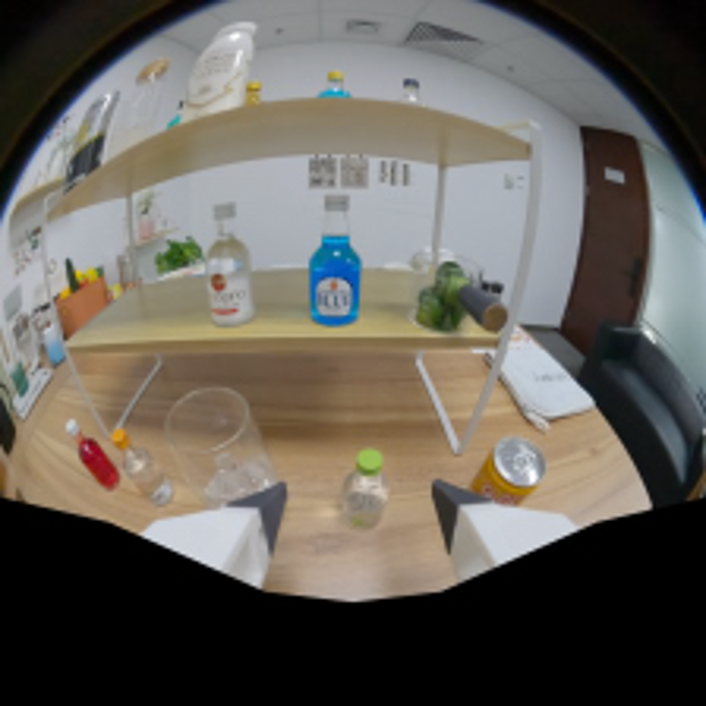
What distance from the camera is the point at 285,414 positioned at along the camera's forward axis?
0.349 meters

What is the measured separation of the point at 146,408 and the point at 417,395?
1.364 ft

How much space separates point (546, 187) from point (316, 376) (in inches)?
104.01

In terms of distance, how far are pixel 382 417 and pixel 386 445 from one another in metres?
0.048

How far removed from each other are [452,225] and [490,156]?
6.428 ft

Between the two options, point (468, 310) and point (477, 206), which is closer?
point (468, 310)

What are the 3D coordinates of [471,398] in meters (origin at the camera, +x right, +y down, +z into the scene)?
(0.178, 0.066, 0.386)

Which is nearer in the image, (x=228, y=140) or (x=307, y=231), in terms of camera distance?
(x=228, y=140)

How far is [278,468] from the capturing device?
0.907ft

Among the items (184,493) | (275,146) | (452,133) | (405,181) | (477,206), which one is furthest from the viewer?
(477,206)

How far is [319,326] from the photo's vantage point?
214mm

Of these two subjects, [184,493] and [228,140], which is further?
[184,493]

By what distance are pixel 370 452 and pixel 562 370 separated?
0.476 metres

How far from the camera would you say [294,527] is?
0.217m

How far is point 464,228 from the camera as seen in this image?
6.086 ft

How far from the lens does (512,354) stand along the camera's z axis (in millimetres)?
463

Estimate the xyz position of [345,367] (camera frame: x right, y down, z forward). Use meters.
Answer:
(-0.013, 0.020, 0.446)

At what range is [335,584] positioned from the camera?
6.70 inches

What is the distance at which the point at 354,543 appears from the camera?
207 millimetres

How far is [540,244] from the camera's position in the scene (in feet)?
6.297

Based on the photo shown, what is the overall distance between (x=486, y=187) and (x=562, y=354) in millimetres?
1622

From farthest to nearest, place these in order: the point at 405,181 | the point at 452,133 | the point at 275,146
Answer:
the point at 405,181
the point at 275,146
the point at 452,133

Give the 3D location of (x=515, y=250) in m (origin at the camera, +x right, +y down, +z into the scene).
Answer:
(1.401, -0.904, 1.957)
